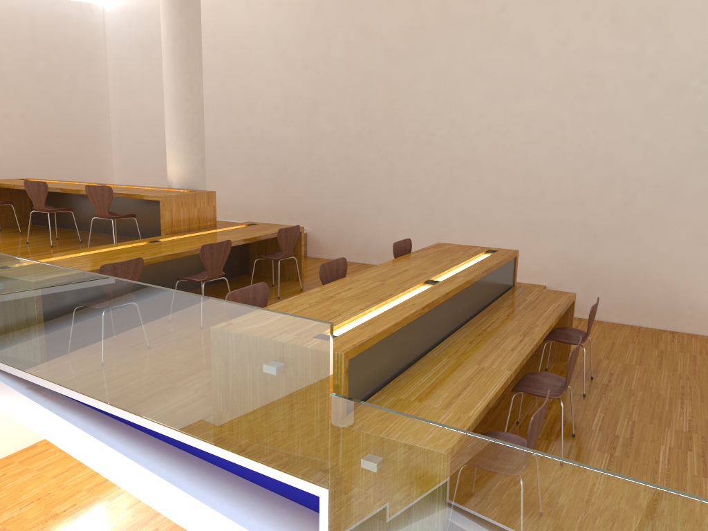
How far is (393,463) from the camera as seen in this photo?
253cm

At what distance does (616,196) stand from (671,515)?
4.91 meters

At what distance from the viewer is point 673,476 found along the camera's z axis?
3.50 meters

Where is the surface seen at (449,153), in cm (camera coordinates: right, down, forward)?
(111, -129, 709)

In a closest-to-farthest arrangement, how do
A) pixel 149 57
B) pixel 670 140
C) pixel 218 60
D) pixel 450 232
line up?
pixel 670 140, pixel 450 232, pixel 218 60, pixel 149 57

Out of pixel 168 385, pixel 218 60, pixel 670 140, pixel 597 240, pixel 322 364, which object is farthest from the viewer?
pixel 218 60

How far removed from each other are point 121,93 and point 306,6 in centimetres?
352

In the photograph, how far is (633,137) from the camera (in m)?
6.15

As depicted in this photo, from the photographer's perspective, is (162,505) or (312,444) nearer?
(312,444)

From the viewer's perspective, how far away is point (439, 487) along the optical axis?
2.42 metres

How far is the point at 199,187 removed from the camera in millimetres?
6935

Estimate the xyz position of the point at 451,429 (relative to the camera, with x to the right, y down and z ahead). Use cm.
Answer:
(37, 63, 235)

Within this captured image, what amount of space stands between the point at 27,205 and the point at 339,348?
6812 millimetres

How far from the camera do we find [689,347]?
576cm

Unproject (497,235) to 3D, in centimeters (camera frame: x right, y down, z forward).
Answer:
(163, -34, 698)

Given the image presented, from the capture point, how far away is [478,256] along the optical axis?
5210 millimetres

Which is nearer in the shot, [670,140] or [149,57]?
[670,140]

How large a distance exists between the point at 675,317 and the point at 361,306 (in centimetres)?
424

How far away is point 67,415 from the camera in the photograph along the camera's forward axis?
151 inches

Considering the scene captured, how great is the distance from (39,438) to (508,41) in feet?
27.8

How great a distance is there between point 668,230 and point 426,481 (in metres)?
4.82

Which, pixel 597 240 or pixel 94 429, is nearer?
pixel 94 429

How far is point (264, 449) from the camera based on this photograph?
9.60 feet
